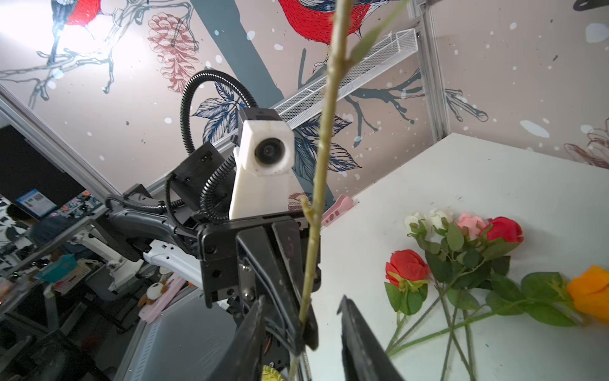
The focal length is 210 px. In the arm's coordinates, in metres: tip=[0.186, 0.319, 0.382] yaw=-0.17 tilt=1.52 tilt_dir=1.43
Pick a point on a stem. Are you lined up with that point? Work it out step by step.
Stem: pixel (451, 323)
Spot straight below the gripper: below the image
Error right in the image ≈ 0.110 m
Error up in the image ≈ 0.150 m
Image right, in the arm's axes = (cos(yaw), sin(yaw)) = (cos(-0.17), sin(-0.17)) = (0.986, -0.169)
Image up, in the arm's axes = (-sin(yaw), cos(yaw)) = (0.169, 0.986)
Move = error right × image right + error up × image up = 0.110 × (0.986, -0.169) + 0.150 × (0.169, 0.986) = (0.134, 0.129) m
Goal = tip + move = (0.186, 0.319) + (0.134, 0.129) = (0.320, 0.448) m
Distance to move = √(0.134² + 0.129²) = 0.186 m
Lined up (within 0.02 m)? 0.186 ≥ 0.02, so no
